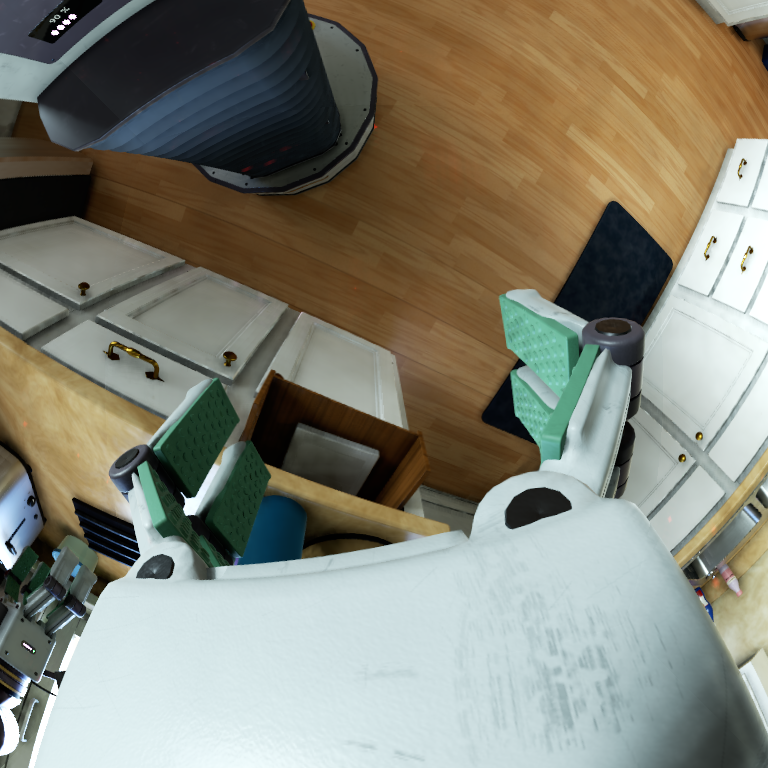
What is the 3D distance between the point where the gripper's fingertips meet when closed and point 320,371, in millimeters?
750

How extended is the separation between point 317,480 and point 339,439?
0.339ft

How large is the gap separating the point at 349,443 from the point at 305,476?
11.4 cm

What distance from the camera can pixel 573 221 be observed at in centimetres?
113.5

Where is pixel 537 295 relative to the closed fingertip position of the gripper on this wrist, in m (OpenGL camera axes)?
(0.054, 0.035, 0.024)

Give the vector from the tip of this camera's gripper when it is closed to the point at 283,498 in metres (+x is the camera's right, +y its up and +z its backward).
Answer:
(-0.133, -0.151, -0.328)

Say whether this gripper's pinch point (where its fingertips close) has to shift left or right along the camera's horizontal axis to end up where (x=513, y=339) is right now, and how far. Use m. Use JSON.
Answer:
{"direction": "right", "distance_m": 0.048}

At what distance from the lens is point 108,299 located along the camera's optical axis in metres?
0.651

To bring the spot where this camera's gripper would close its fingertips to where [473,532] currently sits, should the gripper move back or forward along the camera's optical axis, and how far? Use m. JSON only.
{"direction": "back", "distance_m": 0.091}

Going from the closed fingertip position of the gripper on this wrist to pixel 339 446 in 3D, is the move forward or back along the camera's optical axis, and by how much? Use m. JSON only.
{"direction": "forward", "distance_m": 0.489}

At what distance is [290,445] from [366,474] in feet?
0.497

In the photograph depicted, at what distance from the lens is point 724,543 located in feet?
2.773

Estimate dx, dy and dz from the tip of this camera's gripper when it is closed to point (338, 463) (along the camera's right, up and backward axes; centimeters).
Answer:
(-7.8, -13.9, -50.6)

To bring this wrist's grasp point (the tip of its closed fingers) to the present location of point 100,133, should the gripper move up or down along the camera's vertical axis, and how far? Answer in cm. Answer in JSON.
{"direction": "up", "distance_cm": 25.6}

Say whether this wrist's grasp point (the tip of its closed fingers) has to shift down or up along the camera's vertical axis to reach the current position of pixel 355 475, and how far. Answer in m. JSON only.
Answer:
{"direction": "down", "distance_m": 0.166}

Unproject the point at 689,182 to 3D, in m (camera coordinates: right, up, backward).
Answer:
(1.407, 0.928, -1.012)

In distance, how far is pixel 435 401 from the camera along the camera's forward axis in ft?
4.830

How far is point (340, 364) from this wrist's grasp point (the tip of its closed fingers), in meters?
0.833

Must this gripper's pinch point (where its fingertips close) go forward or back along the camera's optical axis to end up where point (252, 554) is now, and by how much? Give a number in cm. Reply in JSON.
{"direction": "forward", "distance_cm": 24.0}

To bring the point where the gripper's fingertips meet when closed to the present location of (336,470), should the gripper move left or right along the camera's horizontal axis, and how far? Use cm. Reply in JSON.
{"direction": "left", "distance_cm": 8.3}
